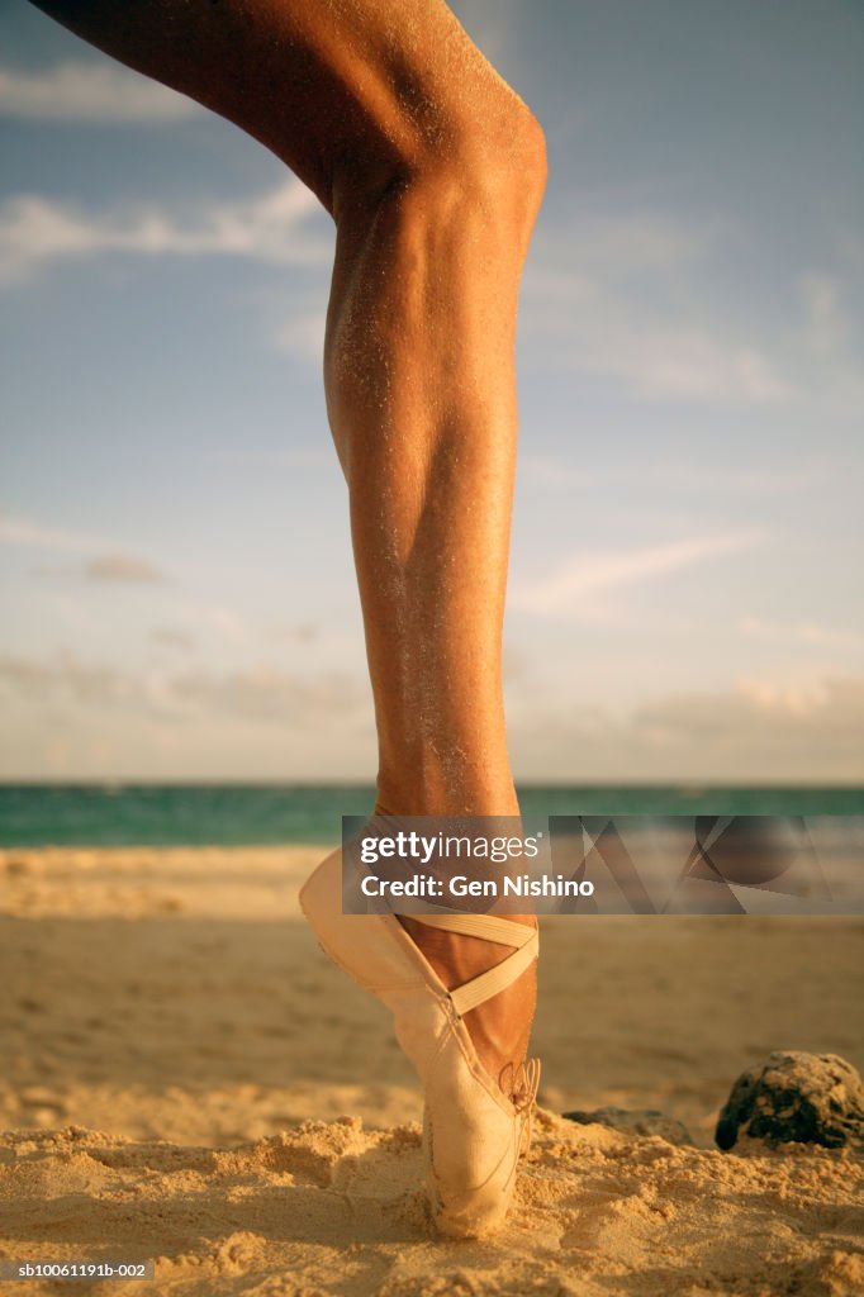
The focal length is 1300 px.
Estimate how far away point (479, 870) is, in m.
0.636
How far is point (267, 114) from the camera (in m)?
0.682
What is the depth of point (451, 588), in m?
0.642
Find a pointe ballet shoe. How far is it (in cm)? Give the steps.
Location: (440, 1046)
Opposite edges: (336, 853), (504, 1216)
Size in the image = √((504 - 336)² + (1216 - 853)²) = 400 px
True size ≈ 19.8 cm
Distance from the camera = focal length · true size / size in the image = 1300 · 19.8 / 400 = 64.3 cm
